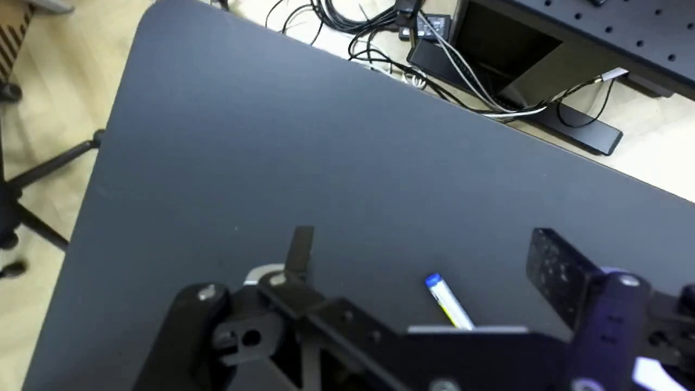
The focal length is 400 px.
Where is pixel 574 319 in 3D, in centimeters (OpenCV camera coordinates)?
(7.3, 4.0, 12.9)

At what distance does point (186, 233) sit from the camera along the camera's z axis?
484 mm

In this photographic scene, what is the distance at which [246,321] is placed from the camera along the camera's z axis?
11.1 cm

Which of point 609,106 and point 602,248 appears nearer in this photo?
point 602,248

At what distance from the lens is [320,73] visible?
43.5 cm

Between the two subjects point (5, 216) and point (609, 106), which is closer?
point (609, 106)

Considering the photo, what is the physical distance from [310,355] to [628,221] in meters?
0.41

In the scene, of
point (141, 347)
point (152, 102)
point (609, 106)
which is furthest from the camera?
point (609, 106)

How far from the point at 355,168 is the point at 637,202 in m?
0.28

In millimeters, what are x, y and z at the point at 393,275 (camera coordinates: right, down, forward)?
(49, 87, 444)

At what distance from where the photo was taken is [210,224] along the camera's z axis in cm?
47.7

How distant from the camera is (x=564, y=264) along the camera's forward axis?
0.441 ft

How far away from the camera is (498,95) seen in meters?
1.10

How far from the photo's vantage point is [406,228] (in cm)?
43.6

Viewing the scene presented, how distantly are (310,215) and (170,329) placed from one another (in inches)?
14.18

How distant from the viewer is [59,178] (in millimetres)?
1609

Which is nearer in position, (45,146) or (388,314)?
(388,314)

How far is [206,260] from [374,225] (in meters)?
0.21

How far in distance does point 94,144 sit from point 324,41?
963 millimetres

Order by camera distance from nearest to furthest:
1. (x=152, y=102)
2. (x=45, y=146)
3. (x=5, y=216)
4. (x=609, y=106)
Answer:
1. (x=152, y=102)
2. (x=609, y=106)
3. (x=5, y=216)
4. (x=45, y=146)

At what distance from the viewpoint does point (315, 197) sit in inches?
17.73

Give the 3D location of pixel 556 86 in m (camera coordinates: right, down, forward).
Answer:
(0.412, -0.220, 0.793)

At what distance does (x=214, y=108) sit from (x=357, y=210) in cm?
20.3
